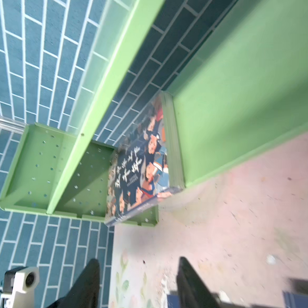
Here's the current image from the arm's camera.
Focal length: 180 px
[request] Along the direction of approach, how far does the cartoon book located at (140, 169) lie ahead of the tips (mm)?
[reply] 210 mm
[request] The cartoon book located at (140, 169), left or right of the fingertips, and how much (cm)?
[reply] 1.4 cm to the right
